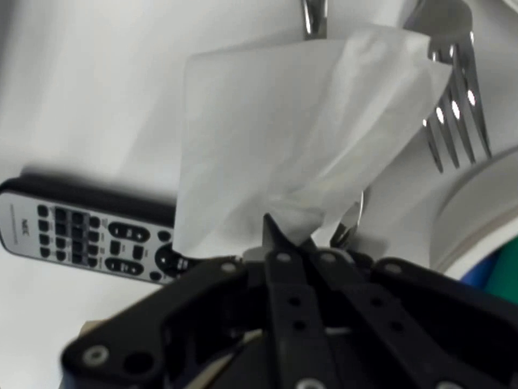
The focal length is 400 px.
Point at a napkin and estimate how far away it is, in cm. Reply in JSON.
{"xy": [291, 170], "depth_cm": 15.1}
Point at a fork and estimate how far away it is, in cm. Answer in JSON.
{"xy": [440, 19], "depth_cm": 14.5}
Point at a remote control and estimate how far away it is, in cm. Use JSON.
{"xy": [77, 226], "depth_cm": 19.7}
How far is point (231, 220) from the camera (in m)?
0.168
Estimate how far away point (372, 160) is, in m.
0.142
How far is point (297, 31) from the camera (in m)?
0.153
